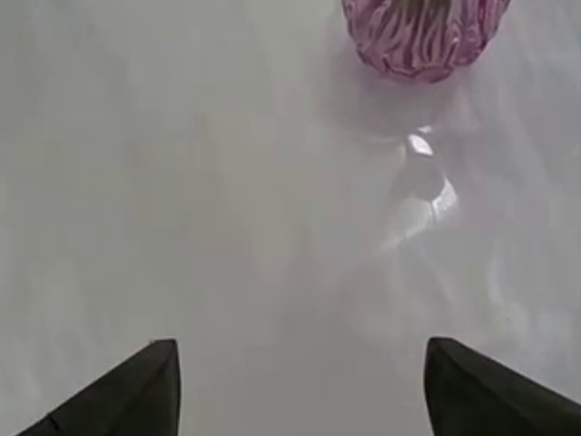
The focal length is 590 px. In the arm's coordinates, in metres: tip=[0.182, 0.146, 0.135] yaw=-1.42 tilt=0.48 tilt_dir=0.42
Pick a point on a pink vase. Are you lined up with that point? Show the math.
Pink vase: at (427, 8)
Spot straight below the gripper: (320, 346)
Gap right in the image ≈ 0.040 m
Gap up in the image ≈ 0.120 m
Image right, in the arm's axes = (cos(yaw), sin(yaw)) = (cos(-1.42), sin(-1.42)) = (0.150, -0.989)
Image up, in the arm's axes = (-sin(yaw), cos(yaw)) = (0.989, 0.150)
Move = gap right × image right + gap up × image up = 0.040 × (0.150, -0.989) + 0.120 × (0.989, 0.150) = (0.125, -0.022) m
New position = tip + move = (0.182, 0.146) + (0.125, -0.022) = (0.307, 0.124) m
Distance to move = √(0.125² + (-0.022)²) = 0.127 m
Lined up (within 0.02 m)? 0.127 ≥ 0.02, so no
